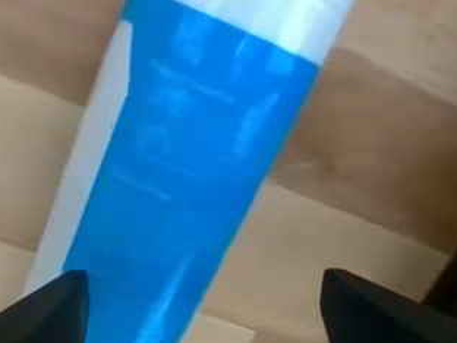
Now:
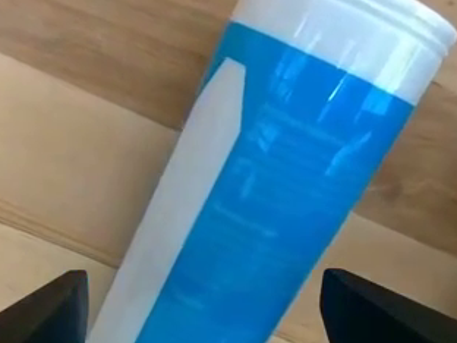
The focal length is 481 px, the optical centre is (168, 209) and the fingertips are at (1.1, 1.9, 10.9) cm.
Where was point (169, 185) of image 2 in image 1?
[70, 160]
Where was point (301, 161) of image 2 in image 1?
[207, 126]
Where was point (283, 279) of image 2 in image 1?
[200, 251]
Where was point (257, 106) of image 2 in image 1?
[155, 75]
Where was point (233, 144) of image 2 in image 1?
[124, 104]
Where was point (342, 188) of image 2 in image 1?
[252, 152]
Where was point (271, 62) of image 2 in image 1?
[169, 23]
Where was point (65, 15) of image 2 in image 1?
out of view
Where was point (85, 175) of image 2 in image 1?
[4, 161]
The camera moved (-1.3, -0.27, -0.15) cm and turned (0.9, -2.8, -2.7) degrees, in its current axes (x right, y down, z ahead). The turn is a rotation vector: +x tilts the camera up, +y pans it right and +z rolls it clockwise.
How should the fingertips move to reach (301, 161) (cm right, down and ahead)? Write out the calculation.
Match in image 1: (207, 126)
Lens distortion: small
With the camera's turn undone = (207, 126) rotated by (-0.9, 2.8, 2.7) degrees = (234, 136)
Shift in x = 234 - 301 = -67 px
Pixels from centre = 234 - 168 = 66 px
Depth = (focal length × move right - pixels from centre × move ahead) / shift = (481 × (-1.3) - 66 × (-0.15)) / (-67) = (-625.3 - (-9.9)) / (-67) = -615.4 / (-67) = 9.2 cm
Right of the camera = (x - centre x) × depth / focal length = (301 - 168) × 9.2 / 481 = 2.5 cm
Down from the camera = (y - centre y) × depth / focal length = (161 - 209) × 9.2 / 481 = -0.9 cm
Offset = (right, down, depth) - fingertips = (2.5, -0.9, 9.2) - (1.1, 1.9, 10.9) = (1.4, -2.8, -1.7) cm
If I closed now, would that point be between the fingertips? no
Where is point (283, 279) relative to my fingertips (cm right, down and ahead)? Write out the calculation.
Match in image 1: (200, 251)
Lens distortion: small
With the camera's turn undone = (200, 251) rotated by (-0.9, 2.8, 2.7) degrees = (222, 261)
Shift in x = 222 - 283 = -61 px
Pixels from centre = 222 - 168 = 54 px
Depth = (focal length × move right - pixels from centre × move ahead) / shift = (481 × (-1.3) - 54 × (-0.15)) / (-61) = (-625.3 - (-8.1)) / (-61) = -617.2 / (-61) = 10.1 cm
Right of the camera = (x - centre x) × depth / focal length = (283 - 168) × 10.1 / 481 = 2.4 cm
Down from the camera = (y - centre y) × depth / focal length = (279 - 209) × 10.1 / 481 = 1.5 cm
Offset = (right, down, depth) - fingertips = (2.4, 1.5, 10.1) - (1.1, 1.9, 10.9) = (1.3, -0.4, -0.8) cm
If I closed now, would that point be between the fingertips? yes
